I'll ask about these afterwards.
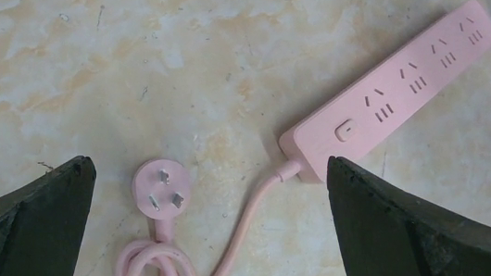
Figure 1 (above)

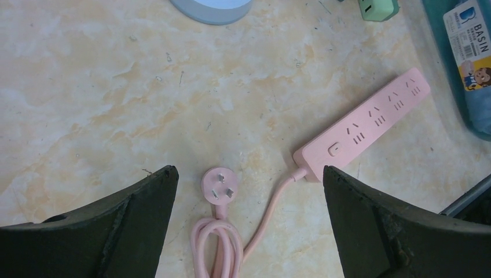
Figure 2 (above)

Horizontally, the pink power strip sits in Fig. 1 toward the right.
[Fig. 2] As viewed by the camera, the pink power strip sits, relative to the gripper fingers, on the right.
